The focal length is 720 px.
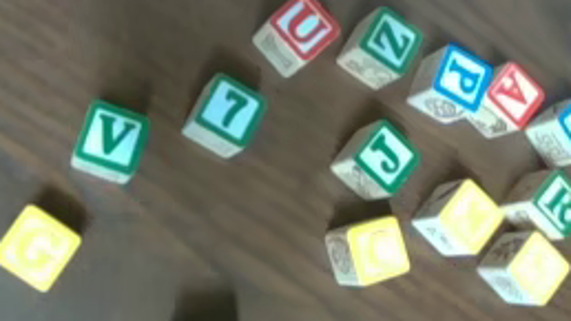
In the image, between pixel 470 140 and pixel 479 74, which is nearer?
pixel 479 74

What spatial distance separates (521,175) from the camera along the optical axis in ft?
1.48

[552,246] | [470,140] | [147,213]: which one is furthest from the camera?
[470,140]

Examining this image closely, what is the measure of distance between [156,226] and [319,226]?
9.1 cm

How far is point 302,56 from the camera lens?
381 mm

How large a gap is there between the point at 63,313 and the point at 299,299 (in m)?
0.13

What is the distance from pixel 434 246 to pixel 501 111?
0.277 feet

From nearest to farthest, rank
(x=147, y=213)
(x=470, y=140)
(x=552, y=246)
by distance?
(x=147, y=213)
(x=552, y=246)
(x=470, y=140)

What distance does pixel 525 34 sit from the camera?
18.41 inches

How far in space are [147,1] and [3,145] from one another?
11.0cm

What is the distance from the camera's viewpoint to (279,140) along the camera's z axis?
1.318ft

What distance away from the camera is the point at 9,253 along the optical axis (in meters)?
0.32

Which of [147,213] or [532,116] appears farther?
[532,116]

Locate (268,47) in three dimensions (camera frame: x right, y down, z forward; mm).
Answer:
(-10, -62, 396)

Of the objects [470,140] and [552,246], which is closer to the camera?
[552,246]

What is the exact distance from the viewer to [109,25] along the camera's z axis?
37.9cm

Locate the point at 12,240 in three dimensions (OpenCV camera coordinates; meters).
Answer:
(-0.125, 0.036, 0.318)

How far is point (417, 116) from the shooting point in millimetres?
433

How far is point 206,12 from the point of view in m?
0.40

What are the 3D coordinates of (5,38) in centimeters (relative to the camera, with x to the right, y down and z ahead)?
(-14.5, -6.3, 36.0)

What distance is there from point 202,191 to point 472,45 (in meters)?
0.19

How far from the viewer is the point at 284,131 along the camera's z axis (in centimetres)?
40.3

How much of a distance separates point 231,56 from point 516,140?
184 millimetres
